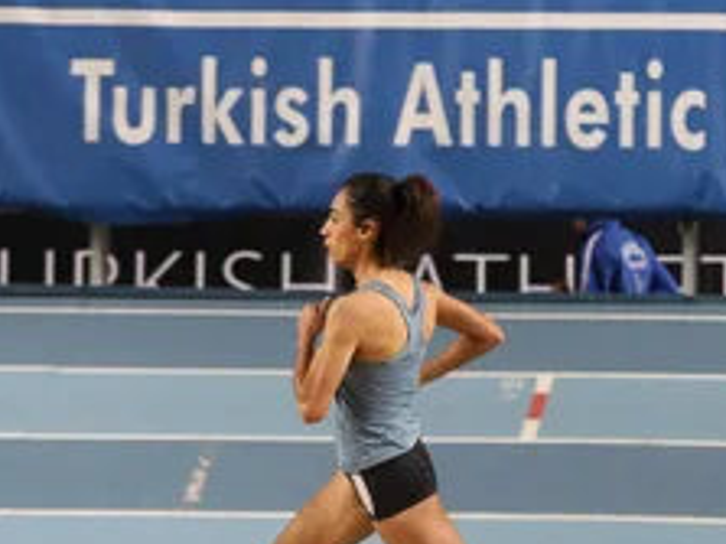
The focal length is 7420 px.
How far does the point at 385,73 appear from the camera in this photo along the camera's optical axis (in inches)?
1333

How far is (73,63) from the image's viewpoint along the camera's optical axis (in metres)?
34.1

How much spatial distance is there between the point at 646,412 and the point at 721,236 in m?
5.82

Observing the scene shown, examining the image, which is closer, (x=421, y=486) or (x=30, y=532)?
(x=421, y=486)

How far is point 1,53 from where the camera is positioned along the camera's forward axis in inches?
1346

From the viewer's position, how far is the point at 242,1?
3409cm

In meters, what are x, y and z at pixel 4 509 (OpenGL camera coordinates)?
(-1.31, -0.87, -27.14)

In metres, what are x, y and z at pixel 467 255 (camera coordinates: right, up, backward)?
(0.50, 0.08, -35.85)

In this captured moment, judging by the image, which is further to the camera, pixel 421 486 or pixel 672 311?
pixel 672 311

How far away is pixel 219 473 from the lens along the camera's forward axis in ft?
92.8

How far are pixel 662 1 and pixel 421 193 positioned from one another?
47.7 ft

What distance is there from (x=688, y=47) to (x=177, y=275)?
382 cm

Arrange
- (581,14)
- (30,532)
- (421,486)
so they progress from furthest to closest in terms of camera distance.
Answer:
(581,14) → (30,532) → (421,486)

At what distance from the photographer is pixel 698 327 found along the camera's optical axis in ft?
113

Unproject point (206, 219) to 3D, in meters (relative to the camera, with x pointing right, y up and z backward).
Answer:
(-0.72, 0.24, -34.38)

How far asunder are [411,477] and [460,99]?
14436mm

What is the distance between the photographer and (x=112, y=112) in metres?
34.1

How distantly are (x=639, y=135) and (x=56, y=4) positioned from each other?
2.75 metres

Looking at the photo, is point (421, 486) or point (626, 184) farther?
point (626, 184)

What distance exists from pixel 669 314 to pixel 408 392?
15430 millimetres

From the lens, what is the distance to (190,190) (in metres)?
34.1

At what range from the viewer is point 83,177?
112 feet

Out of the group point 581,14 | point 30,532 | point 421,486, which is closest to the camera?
point 421,486
